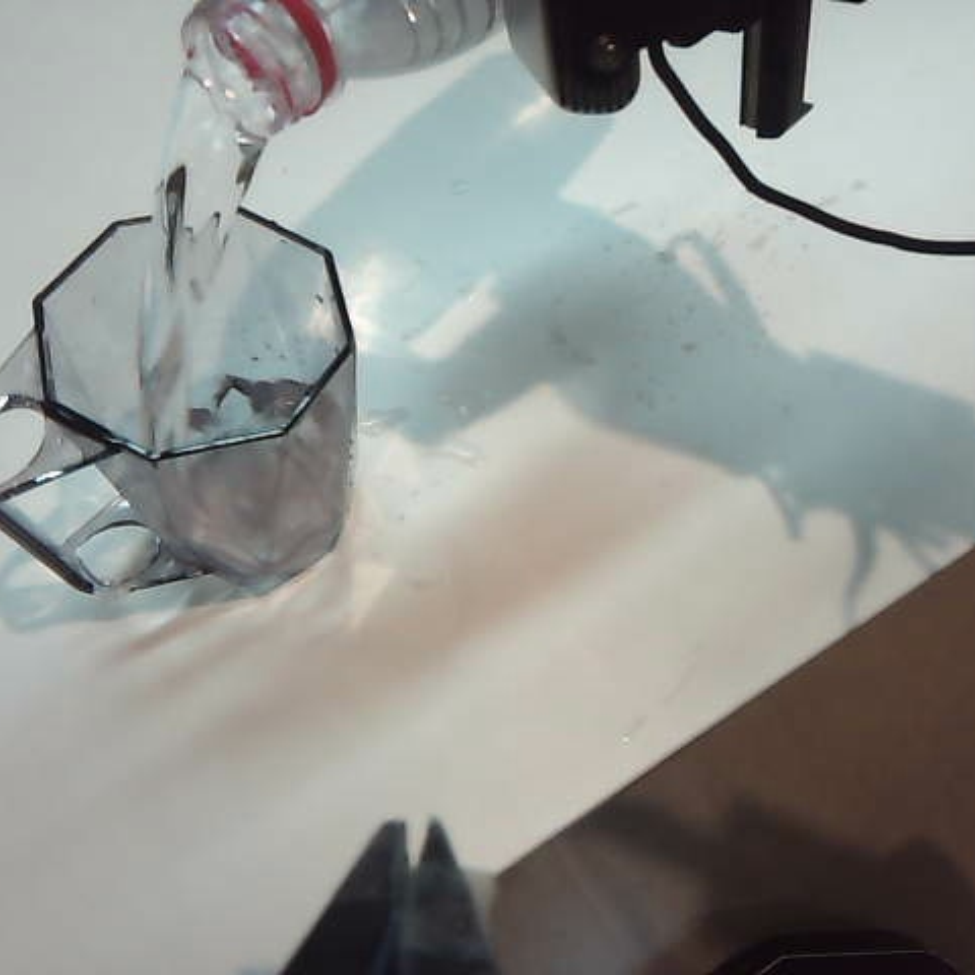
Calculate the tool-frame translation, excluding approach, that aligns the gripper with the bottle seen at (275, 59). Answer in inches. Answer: left 1.7 and up 2.5
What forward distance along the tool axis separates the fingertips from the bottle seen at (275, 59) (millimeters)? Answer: 165
